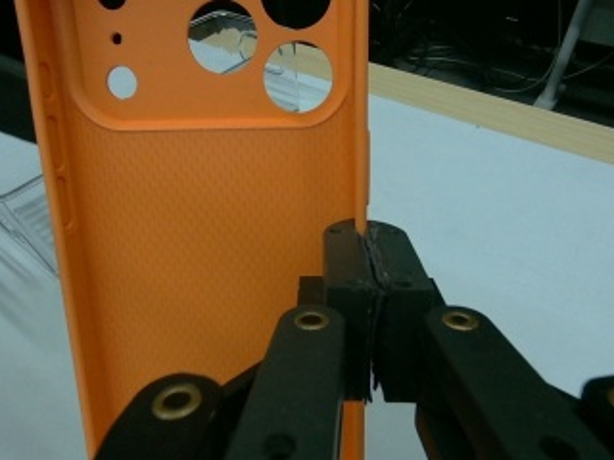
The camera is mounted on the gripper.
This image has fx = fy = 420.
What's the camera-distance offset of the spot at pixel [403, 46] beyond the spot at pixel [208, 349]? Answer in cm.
Roughly 165.4cm.

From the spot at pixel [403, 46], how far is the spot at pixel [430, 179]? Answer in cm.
I'd say 164.6cm.

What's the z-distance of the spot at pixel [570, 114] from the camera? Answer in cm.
Somewhere near 145.2cm.

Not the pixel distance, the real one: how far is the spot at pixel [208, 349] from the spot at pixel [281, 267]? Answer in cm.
That's roughly 2.7cm.

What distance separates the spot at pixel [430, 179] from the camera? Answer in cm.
Close to 32.3cm.

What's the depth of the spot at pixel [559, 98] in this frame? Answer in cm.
Looks like 151.9cm.

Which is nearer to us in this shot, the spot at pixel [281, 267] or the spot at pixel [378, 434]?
Should be the spot at pixel [281, 267].

